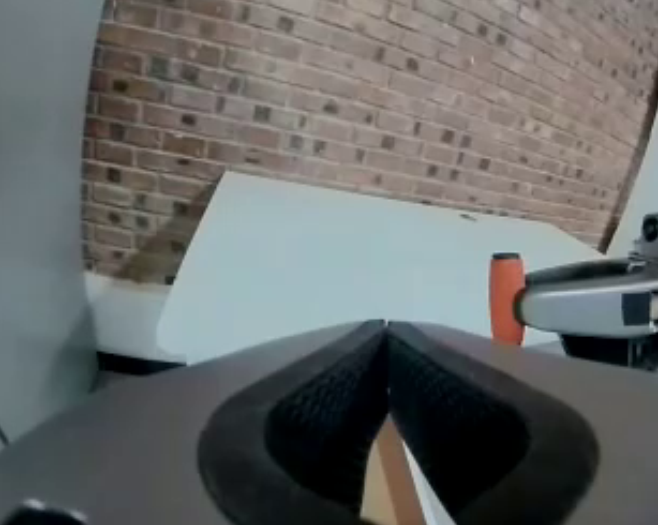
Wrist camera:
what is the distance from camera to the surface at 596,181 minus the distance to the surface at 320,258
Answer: Depth difference is 21.8 inches.
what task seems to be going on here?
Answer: unclear, the gripper is just over a surface
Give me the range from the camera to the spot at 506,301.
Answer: 7.5 inches from the camera.
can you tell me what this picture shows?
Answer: a close-up view past a dark gripper toward a white surface, with a brick wall behind it and an orange and silver object off to the right.
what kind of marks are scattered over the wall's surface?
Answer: small dark squarish spots
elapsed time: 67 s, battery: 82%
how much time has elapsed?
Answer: 67 s
